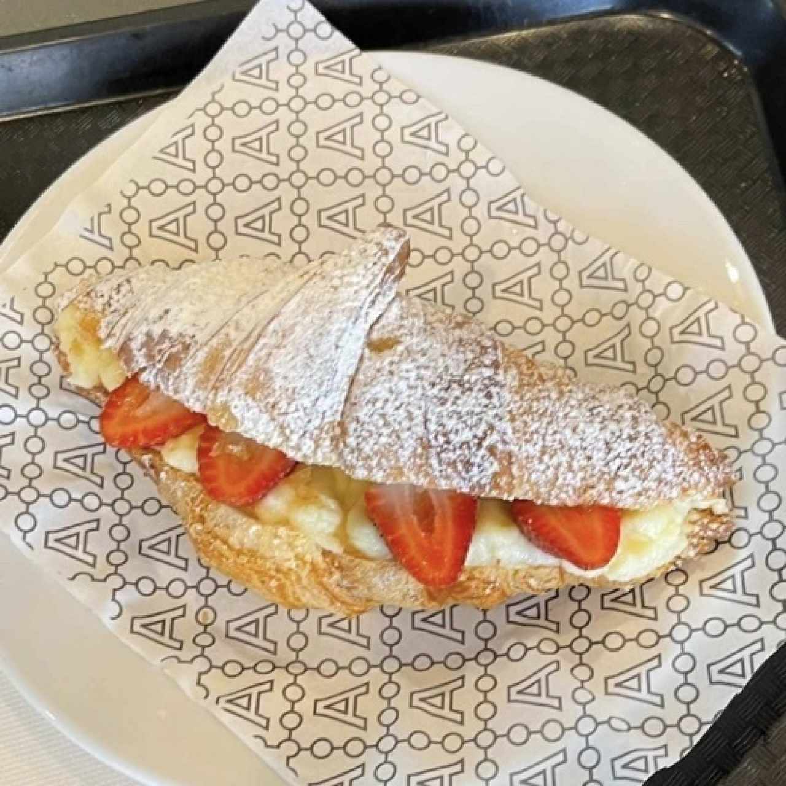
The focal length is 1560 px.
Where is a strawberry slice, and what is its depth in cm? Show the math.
Pixel: (424, 529)
Edge pixels: (372, 486), (463, 562)
Apparent size = √((463 − 372)² + (562 − 486)²) = 119 px
Actual size ≈ 3.0 cm
Distance from the camera = focal length × actual size / apparent size = 1560 × 3.0 / 119 = 39.3 cm
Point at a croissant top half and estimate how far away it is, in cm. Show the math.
Pixel: (387, 382)
Edge pixels: (70, 292), (731, 481)
Apparent size = √((731 − 70)² + (481 − 292)²) = 687 px
Actual size ≈ 17.3 cm
Distance from the camera = focal length × actual size / apparent size = 1560 × 17.3 / 687 = 39.3 cm
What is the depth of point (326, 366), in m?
0.389
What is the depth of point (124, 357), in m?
0.410
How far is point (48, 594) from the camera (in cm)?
40.9
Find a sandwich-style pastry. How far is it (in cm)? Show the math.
Pixel: (381, 438)
Edge pixels: (61, 344), (726, 533)
Apparent size = √((726 − 61)² + (533 − 344)²) = 691 px
Actual size ≈ 17.5 cm
Distance from the camera = focal length × actual size / apparent size = 1560 × 17.5 / 691 = 39.5 cm
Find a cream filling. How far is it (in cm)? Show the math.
Pixel: (347, 514)
Edge pixels: (73, 382), (668, 561)
Apparent size = √((668 − 73)² + (561 − 382)²) = 621 px
Actual size ≈ 15.9 cm
Distance from the camera = focal length × actual size / apparent size = 1560 × 15.9 / 621 = 39.9 cm
